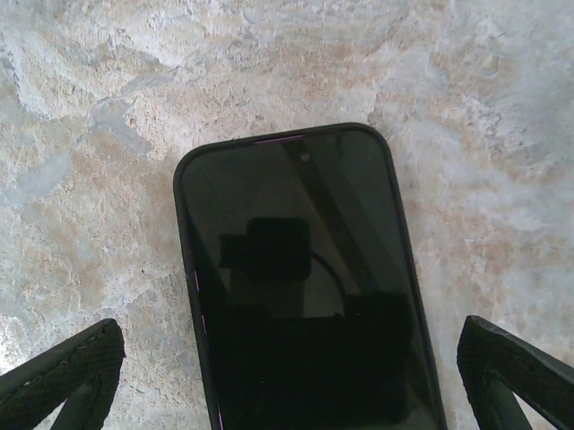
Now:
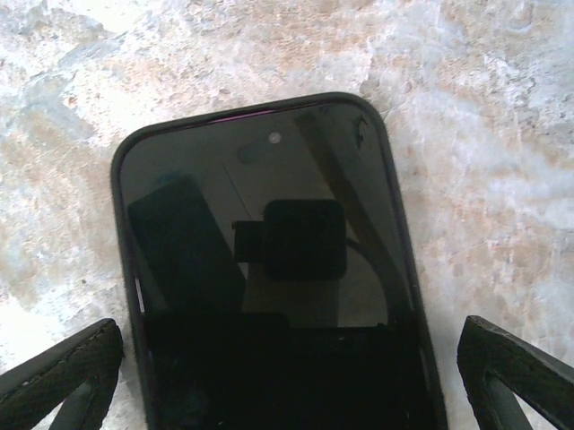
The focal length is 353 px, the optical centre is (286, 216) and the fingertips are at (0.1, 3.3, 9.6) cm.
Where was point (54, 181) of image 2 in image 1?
[117, 187]
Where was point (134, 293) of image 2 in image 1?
[193, 278]
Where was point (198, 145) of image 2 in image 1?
[245, 161]
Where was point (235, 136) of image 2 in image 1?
[275, 155]
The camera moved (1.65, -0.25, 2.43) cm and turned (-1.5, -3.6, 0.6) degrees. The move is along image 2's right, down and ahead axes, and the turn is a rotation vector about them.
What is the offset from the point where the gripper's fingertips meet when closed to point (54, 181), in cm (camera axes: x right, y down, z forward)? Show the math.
In image 1: (117, 187)
Lens distortion: small
With the camera's turn undone = (117, 187) rotated by (1.5, 3.6, -0.6) degrees = (143, 180)
Disparity in x = 143 − 54 = 89 px
Pixels from centre = 143 − 286 = -143 px
Depth = (focal length × move right − pixels from centre × move ahead) / disparity = (353 × 1.65 − (-143) × 2.43) / 89 = (582.45 − (-347.49)) / 89 = 929.94 / 89 = 10.4 cm
Right of the camera = (x − centre x) × depth / focal length = (54 − 286) × 10.4 / 353 = -6.8 cm
Down from the camera = (y − centre y) × depth / focal length = (181 − 216) × 10.4 / 353 = -1.0 cm
Offset = (right, down, depth) − fingertips = (-6.8, -1.0, 10.4) − (0.1, 3.3, 9.6) = (-6.9, -4.3, 0.8) cm
Between the fingers? no
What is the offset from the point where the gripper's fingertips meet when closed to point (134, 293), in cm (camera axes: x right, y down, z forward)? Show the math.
In image 1: (193, 278)
Lens distortion: small
With the camera's turn undone = (193, 278) rotated by (1.5, 3.6, -0.6) degrees = (217, 269)
Disparity in x = 217 − 134 = 83 px
Pixels from centre = 217 − 286 = -69 px
Depth = (focal length × move right − pixels from centre × move ahead) / disparity = (353 × 1.65 − (-69) × 2.43) / 83 = (582.45 − (-167.67)) / 83 = 750.12 / 83 = 9.0 cm
Right of the camera = (x − centre x) × depth / focal length = (134 − 286) × 9.0 / 353 = -3.9 cm
Down from the camera = (y − centre y) × depth / focal length = (293 − 216) × 9.0 / 353 = 2.0 cm
Offset = (right, down, depth) − fingertips = (-3.9, 2.0, 9.0) − (0.1, 3.3, 9.6) = (-4.0, -1.3, -0.6) cm
Between the fingers? maybe
